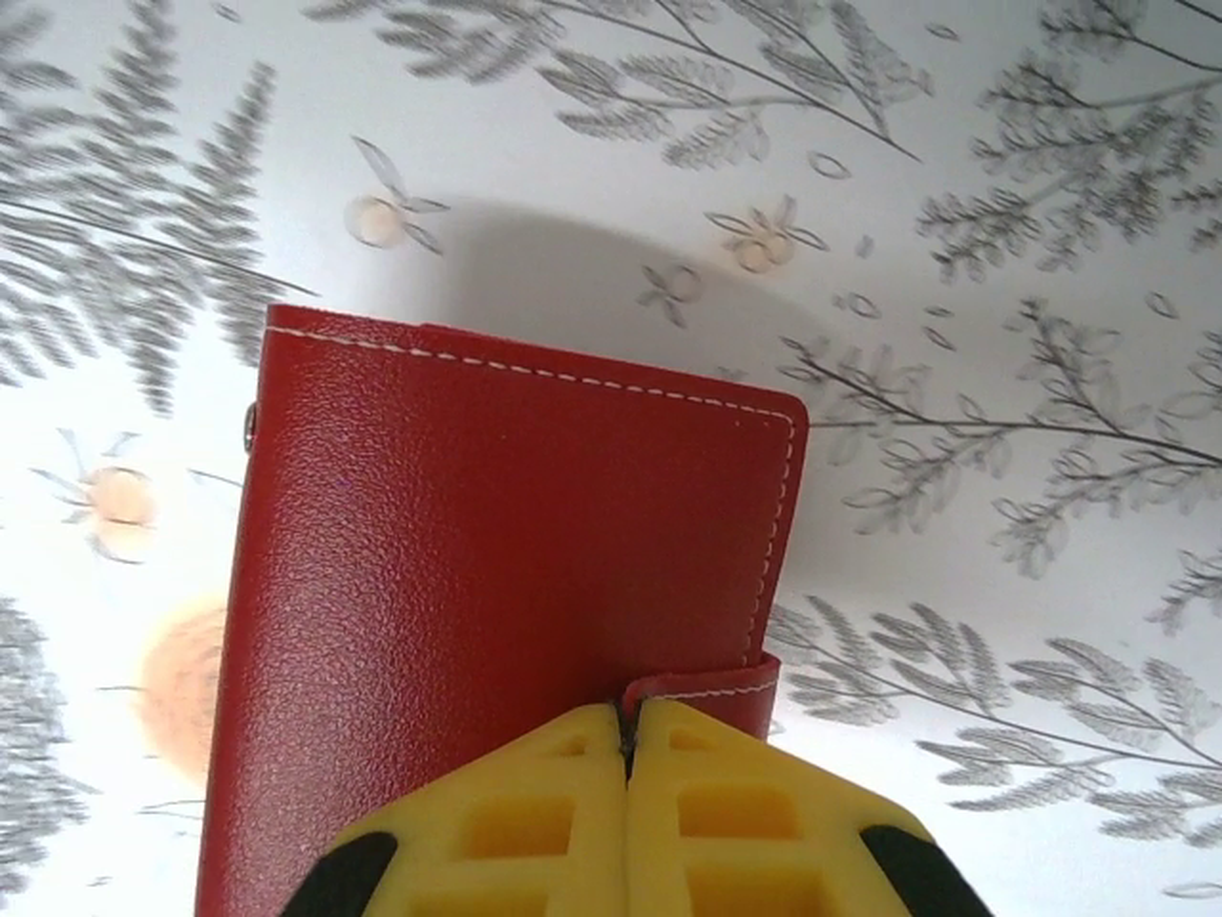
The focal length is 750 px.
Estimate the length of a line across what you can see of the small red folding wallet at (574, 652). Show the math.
Physical span ≈ 7.7 cm
Edges: (229, 609), (776, 678)
Span in pixels = √((776 − 229)² + (678 − 609)²) = 551 px
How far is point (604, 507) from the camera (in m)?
0.097
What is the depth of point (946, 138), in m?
0.121
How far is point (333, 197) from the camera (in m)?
0.124
